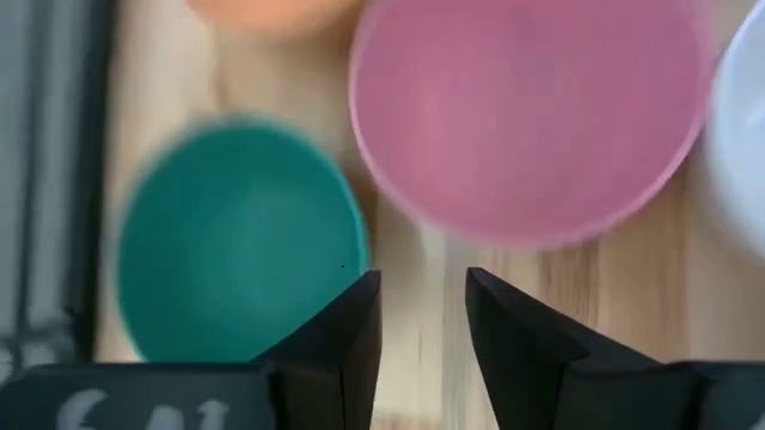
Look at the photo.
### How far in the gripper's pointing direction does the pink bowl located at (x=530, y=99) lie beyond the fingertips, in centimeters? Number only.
13.2

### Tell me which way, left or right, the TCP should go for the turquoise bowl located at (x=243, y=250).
left

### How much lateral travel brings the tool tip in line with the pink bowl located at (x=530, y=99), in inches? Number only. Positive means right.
2.8

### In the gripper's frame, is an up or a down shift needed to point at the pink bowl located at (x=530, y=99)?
up

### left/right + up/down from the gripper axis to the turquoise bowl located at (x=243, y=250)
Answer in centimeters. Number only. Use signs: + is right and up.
(-10.9, -5.5)

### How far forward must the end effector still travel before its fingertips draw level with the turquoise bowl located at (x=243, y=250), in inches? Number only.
5.7

